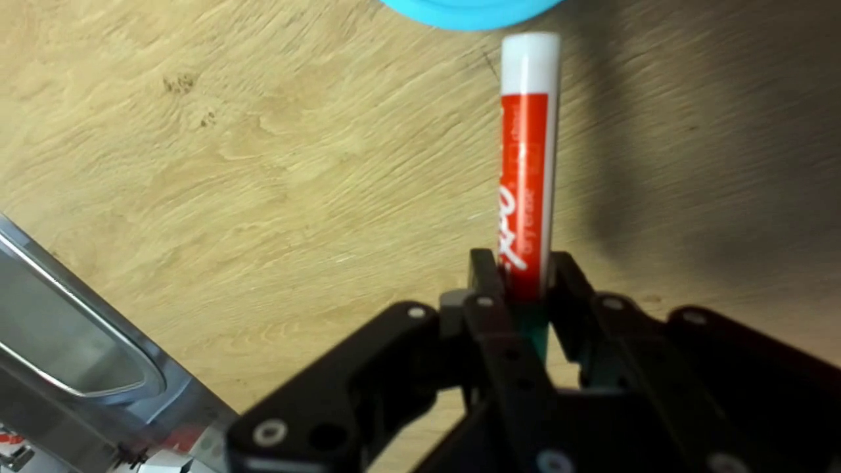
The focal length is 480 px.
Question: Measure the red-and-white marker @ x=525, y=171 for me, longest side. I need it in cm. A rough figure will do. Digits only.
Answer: 8

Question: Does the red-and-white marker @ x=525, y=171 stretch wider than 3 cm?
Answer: no

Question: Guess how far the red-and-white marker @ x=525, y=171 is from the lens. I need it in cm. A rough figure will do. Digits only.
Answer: 14

